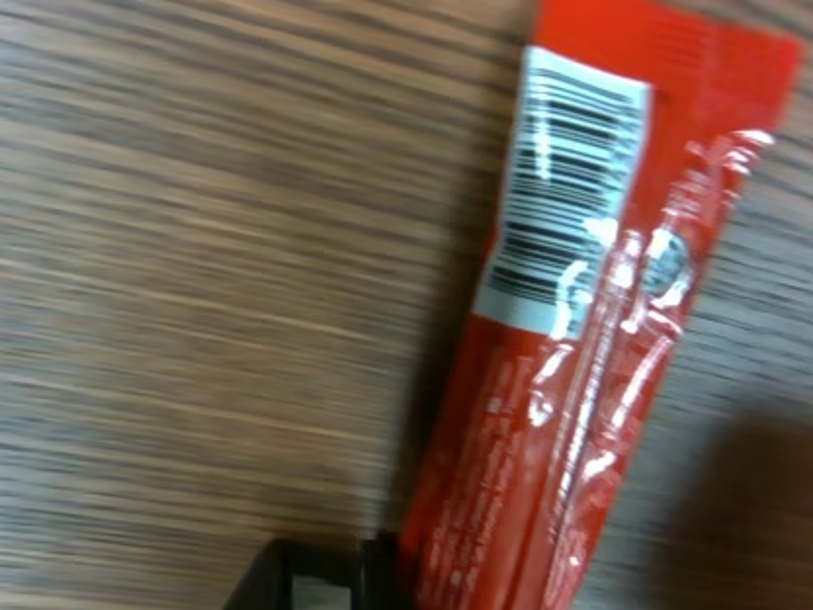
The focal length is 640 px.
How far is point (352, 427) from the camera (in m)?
0.092
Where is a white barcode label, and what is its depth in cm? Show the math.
Pixel: (579, 133)
Edge pixels: (537, 331), (591, 69)
Apparent span = sqrt((591 - 537)^2 + (331 - 69)^2) = 268 px
True span ≈ 3.2 cm
Distance from the camera = focal length * true span / apparent span = 640 * 3.2 / 268 = 7.6 cm
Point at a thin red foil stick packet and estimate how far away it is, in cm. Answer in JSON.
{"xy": [657, 87], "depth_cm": 7.6}
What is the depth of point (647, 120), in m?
0.077
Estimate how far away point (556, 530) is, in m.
0.089
